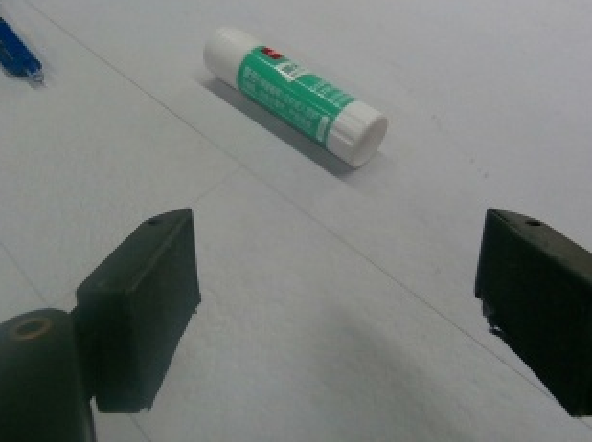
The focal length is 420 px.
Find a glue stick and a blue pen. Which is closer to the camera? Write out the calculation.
Glue stick: pixel (336, 119), depth ≈ 17.3 cm
Blue pen: pixel (20, 64), depth ≈ 21.6 cm
Comparison: 17.3 < 21.6
Closer to the camera: glue stick
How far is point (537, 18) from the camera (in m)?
0.266
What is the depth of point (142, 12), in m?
0.261
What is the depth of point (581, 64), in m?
0.238
